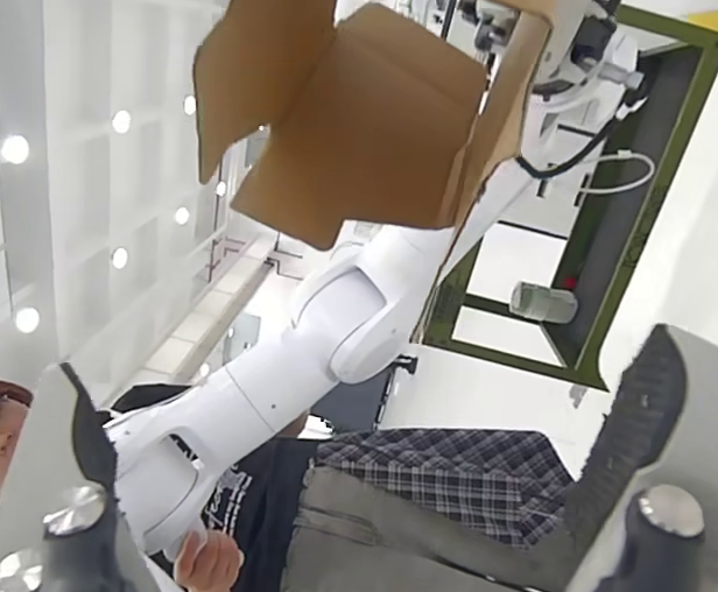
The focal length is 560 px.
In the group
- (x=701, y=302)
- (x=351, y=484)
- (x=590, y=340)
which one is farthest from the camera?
(x=590, y=340)

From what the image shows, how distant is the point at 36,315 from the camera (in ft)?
17.156

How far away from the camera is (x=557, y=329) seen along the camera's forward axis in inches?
53.63

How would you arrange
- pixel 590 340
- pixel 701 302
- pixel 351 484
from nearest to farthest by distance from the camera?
pixel 701 302
pixel 351 484
pixel 590 340

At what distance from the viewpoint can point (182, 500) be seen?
0.536 m

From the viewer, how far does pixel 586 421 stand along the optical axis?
89.70 inches

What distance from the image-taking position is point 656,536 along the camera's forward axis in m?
0.073

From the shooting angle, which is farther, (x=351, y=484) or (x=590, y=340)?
(x=590, y=340)

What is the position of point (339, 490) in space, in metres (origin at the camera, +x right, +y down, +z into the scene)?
(-0.037, 0.302, 0.858)

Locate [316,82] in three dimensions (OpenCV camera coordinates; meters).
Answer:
(-0.020, -0.091, 0.243)

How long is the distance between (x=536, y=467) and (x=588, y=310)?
0.468 meters

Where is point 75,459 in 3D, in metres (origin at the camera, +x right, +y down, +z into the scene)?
(-0.050, 0.028, 0.095)

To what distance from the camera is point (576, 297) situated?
1.339 metres

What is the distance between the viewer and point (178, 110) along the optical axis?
655.8cm

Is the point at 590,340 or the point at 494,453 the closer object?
the point at 494,453

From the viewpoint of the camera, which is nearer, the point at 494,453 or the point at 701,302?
the point at 701,302

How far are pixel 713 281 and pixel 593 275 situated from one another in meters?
0.798

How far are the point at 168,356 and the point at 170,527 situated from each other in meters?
6.685

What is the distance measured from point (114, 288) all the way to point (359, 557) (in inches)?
238.50

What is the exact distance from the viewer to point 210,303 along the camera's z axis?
23.726 ft

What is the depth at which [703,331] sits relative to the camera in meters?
0.509

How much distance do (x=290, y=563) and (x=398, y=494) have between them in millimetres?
195

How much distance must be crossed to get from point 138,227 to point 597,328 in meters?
6.001
